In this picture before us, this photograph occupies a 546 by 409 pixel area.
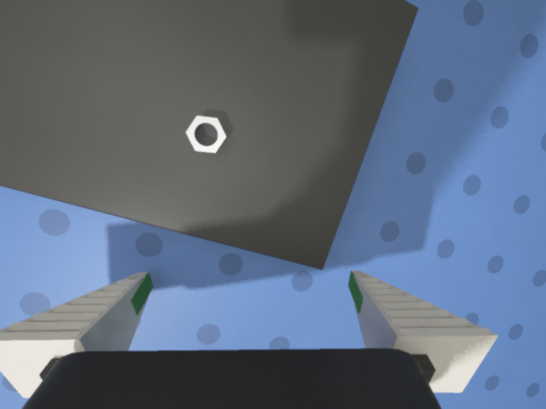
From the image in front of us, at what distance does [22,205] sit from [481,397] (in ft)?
1.07

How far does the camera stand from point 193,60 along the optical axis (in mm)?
95

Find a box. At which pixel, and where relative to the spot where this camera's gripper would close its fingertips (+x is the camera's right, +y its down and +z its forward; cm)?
(179, 62), offset (-2.4, -9.2, -3.2)

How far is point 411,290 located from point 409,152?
0.09m

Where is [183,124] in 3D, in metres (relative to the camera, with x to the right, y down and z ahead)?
(-0.035, -0.032, 0.098)

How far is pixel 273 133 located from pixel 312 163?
0.02 m

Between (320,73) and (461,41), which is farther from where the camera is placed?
(461,41)

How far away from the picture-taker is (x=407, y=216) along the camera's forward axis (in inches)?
6.07

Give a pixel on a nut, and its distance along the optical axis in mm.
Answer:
[200,123], 94 mm

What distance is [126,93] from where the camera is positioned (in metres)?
0.09

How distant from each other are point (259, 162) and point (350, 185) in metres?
0.04

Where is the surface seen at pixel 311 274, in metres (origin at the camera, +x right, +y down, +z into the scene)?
(0.023, 0.042, 0.149)

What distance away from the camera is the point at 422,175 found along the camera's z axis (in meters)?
0.15

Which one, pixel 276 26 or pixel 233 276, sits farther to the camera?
pixel 233 276

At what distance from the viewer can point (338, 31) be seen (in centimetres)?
10.3

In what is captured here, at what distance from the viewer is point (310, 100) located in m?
0.10

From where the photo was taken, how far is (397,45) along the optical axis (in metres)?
0.11

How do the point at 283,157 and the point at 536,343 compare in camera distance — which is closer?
the point at 283,157

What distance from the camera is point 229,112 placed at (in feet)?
0.33
